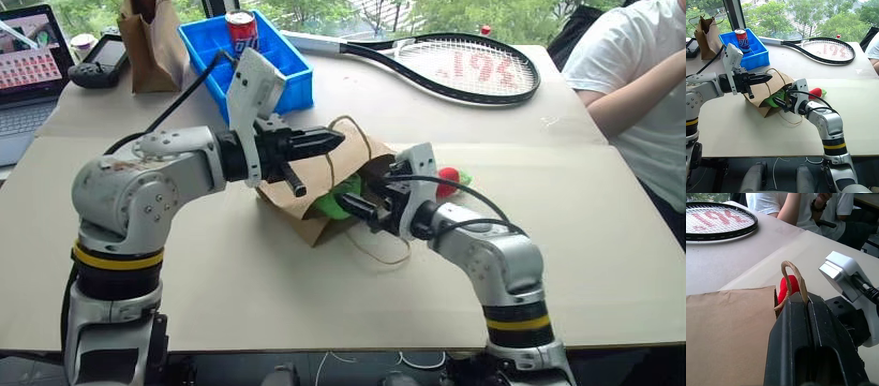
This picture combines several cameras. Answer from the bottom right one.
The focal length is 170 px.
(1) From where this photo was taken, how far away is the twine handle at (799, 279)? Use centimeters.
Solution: 10.7 centimeters
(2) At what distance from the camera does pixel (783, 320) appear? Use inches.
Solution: 2.8 inches
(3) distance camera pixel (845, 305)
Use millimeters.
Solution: 172 millimeters
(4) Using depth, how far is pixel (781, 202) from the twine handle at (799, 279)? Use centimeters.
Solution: 82.0 centimeters
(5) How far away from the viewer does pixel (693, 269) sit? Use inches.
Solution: 13.4 inches
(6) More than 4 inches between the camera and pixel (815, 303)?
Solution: No
